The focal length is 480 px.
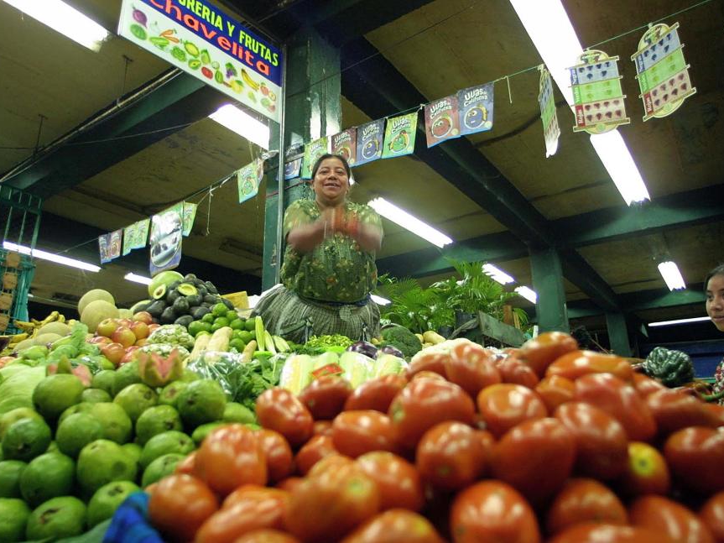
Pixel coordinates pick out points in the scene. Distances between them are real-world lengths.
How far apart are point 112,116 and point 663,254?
13.1 m

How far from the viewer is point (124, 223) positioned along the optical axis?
37.0ft

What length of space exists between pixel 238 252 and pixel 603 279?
11.2 m

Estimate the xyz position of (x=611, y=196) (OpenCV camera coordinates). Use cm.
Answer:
(513, -154, 999)

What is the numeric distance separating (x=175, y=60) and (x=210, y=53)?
0.45m

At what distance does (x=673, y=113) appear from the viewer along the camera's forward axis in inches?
287

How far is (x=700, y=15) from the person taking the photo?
557cm

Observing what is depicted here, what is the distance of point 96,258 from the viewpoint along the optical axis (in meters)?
11.9

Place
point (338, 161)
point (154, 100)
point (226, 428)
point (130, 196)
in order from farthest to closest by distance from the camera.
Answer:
point (130, 196)
point (154, 100)
point (338, 161)
point (226, 428)

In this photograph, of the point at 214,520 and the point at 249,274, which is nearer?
the point at 214,520

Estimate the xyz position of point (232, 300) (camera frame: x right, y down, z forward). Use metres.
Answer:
(-1.61, 0.36, 5.97)

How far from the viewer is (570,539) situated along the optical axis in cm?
69

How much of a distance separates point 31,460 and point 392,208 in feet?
30.5

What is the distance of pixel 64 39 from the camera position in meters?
6.08

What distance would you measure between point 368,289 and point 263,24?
374 cm

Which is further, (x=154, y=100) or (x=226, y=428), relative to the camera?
(x=154, y=100)

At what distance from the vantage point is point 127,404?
60.5 inches

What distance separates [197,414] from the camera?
1.49m

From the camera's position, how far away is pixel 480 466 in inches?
33.7

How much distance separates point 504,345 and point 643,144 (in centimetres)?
457

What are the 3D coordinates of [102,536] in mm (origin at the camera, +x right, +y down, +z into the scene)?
(-571, 584, 1048)

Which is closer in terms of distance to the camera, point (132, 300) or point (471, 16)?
point (471, 16)

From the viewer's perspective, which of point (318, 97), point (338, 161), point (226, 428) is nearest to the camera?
point (226, 428)
